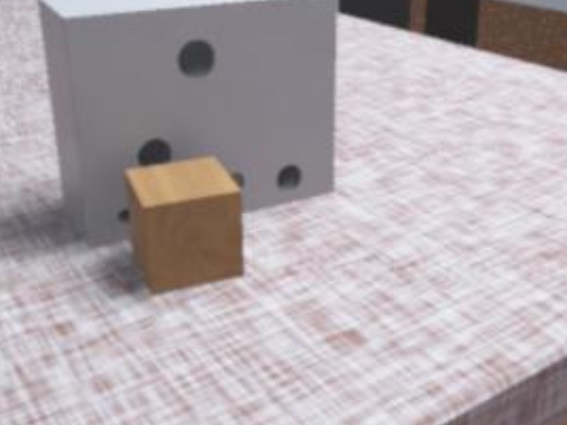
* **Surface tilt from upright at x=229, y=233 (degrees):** 0
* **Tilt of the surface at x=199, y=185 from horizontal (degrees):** 0
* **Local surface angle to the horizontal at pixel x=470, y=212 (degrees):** 0
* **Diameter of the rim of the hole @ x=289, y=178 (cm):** 1.1
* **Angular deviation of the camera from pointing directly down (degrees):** 64
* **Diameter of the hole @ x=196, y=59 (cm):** 1.4
